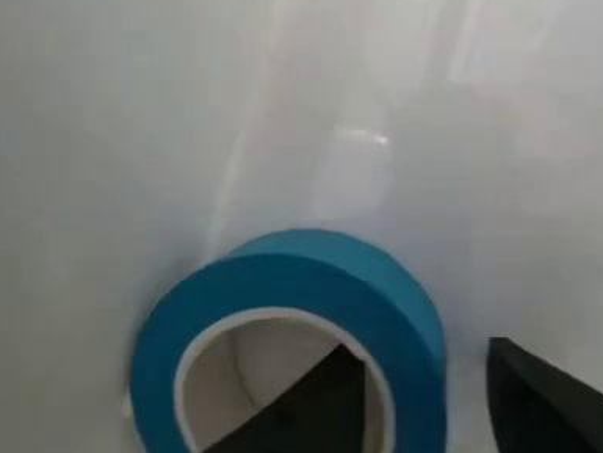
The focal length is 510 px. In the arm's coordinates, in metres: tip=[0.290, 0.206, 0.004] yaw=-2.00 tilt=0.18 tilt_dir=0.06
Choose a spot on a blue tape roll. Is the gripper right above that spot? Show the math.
Blue tape roll: pixel (339, 278)
Where the gripper would land: (422, 355)
Error right in the image ≈ -0.015 m
Error up in the image ≈ 0.021 m
Image right, in the arm's axes = (cos(yaw), sin(yaw)) = (cos(-2.00), sin(-2.00)) = (-0.416, -0.909)
Image up, in the arm's axes = (-sin(yaw), cos(yaw)) = (0.909, -0.416)
Move = error right × image right + error up × image up = -0.015 × (-0.416, -0.909) + 0.021 × (0.909, -0.416) = (0.025, 0.005) m
Goal = tip + move = (0.290, 0.206) + (0.025, 0.005) = (0.315, 0.211) m
Distance to move = √(0.025² + 0.005²) = 0.025 m
Lined up (within 0.02 m)? 0.025 ≥ 0.02, so no
